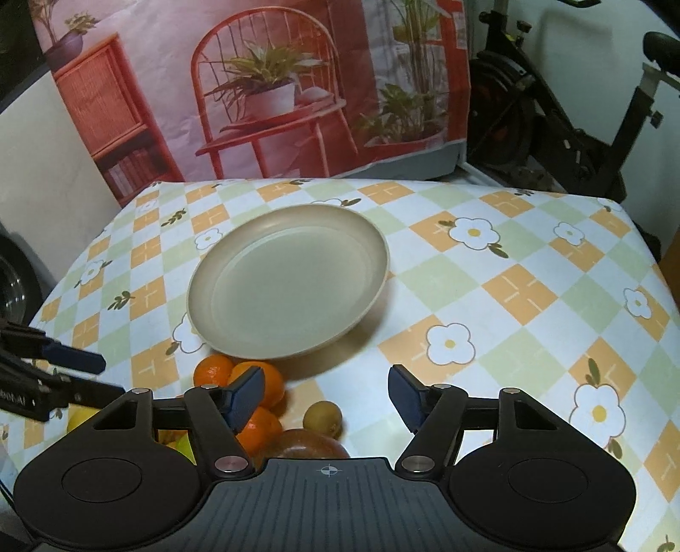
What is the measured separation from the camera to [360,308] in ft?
0.844

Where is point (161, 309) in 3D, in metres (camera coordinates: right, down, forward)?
(-0.186, 0.014, 0.330)

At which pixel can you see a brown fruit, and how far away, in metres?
(310, 444), 0.158 metres

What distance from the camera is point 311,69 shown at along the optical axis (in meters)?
0.730

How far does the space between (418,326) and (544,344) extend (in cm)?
11.0

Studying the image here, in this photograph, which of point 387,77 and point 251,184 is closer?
point 251,184

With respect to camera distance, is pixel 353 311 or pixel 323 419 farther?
pixel 353 311

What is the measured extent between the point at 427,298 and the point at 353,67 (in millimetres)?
840

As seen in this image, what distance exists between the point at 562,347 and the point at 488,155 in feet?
3.922

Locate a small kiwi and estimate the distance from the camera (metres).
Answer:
(323, 418), 0.199 metres

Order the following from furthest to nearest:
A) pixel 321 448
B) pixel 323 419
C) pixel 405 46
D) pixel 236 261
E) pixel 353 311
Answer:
1. pixel 405 46
2. pixel 236 261
3. pixel 353 311
4. pixel 323 419
5. pixel 321 448

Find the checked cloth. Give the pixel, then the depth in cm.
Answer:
(510,272), 26.8 cm

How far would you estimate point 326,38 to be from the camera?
0.672 meters

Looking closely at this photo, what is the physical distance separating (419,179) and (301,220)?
3.221 ft

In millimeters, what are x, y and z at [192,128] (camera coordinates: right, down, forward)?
(-361, -459, 726)

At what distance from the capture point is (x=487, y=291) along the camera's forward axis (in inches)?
10.22

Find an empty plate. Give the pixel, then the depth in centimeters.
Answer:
(238, 336), 27.8 centimeters

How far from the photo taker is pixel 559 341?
210 millimetres

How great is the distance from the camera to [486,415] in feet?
0.266

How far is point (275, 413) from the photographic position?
22.9cm

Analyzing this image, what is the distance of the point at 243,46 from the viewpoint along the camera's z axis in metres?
0.617
